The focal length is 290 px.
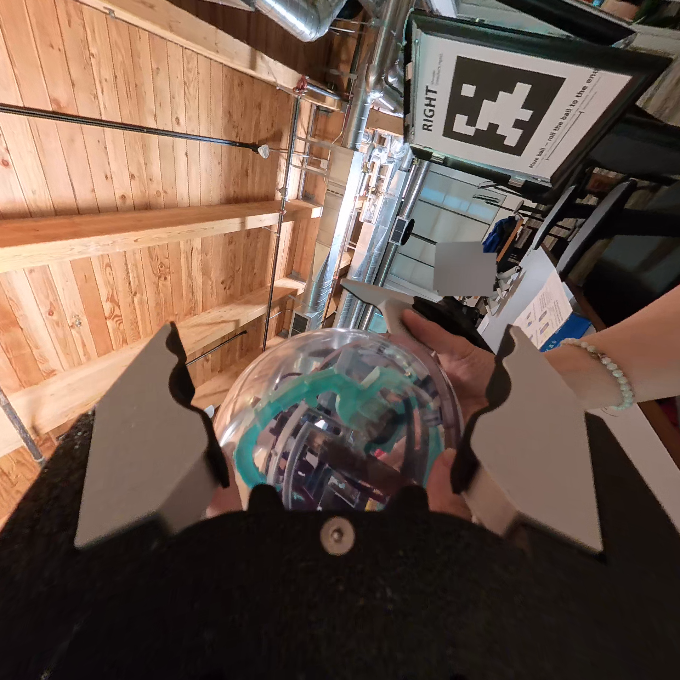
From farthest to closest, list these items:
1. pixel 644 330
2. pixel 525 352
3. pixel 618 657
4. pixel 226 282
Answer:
1. pixel 226 282
2. pixel 644 330
3. pixel 525 352
4. pixel 618 657

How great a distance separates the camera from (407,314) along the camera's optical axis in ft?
0.76

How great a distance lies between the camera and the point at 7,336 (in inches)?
77.04

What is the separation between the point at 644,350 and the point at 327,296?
14.357 ft

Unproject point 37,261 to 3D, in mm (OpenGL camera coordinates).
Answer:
(-1722, 447, -1625)

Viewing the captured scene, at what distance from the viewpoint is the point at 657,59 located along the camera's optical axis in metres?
0.33

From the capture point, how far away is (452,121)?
0.52 meters

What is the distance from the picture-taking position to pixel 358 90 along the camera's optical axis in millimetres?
3034

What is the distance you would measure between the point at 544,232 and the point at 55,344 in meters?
3.26

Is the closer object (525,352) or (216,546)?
(216,546)

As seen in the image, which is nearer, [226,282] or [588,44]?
[588,44]

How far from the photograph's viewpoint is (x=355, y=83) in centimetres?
302.8

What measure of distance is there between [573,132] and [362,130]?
348.5 cm

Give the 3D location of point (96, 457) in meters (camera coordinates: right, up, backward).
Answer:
(-0.057, -0.027, -0.067)

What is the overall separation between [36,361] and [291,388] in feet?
10.04

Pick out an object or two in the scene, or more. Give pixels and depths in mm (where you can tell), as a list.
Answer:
- pale bead bracelet [619,380]
- black-framed white placard [515,106]: 444 mm
- clear plastic maze ball [337,423]
- white tabletop [625,444]
- wooden plank ceiling [121,183]: 2132 mm

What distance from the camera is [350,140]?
3.26m

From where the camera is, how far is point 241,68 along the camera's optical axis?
88.70 inches
